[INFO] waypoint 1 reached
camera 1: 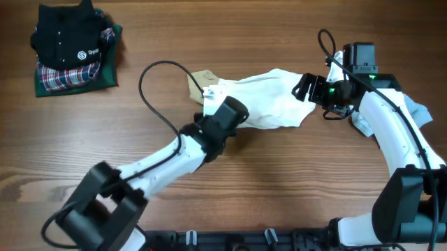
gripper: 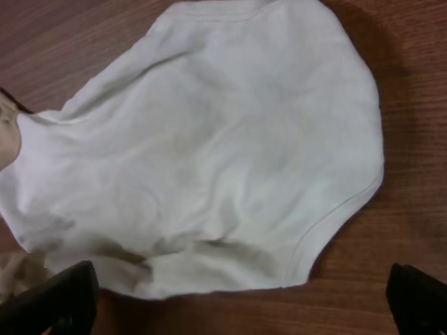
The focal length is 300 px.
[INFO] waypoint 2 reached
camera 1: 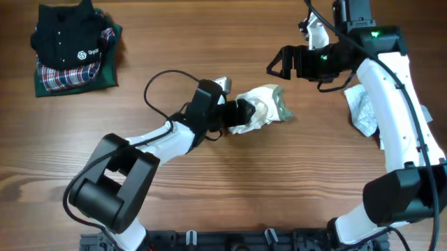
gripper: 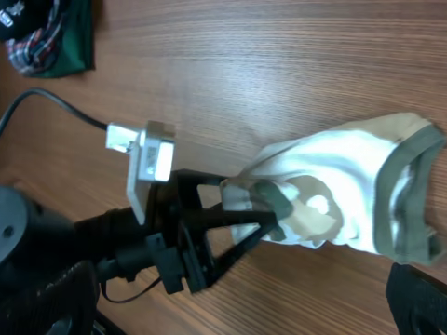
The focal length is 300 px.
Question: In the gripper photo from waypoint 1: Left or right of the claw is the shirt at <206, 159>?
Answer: With the gripper as reference, the shirt at <206, 159> sits to the left.

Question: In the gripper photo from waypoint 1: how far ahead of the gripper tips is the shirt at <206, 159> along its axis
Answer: The along-axis distance from the fingertips to the shirt at <206, 159> works out to 12.3 centimeters.

